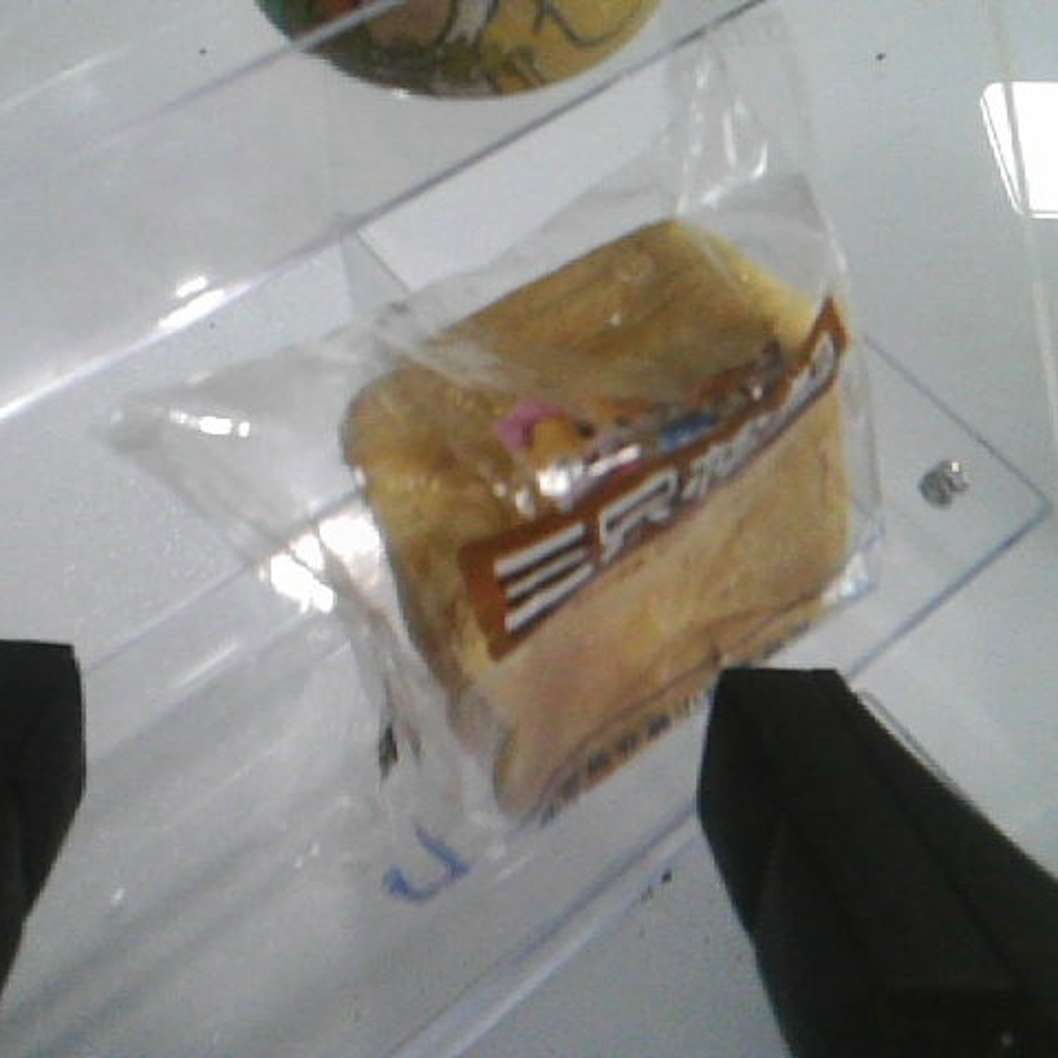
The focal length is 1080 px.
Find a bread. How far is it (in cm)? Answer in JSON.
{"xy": [613, 512], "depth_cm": 14.7}
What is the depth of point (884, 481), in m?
0.351
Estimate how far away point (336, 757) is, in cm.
29.9
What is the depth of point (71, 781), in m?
0.105
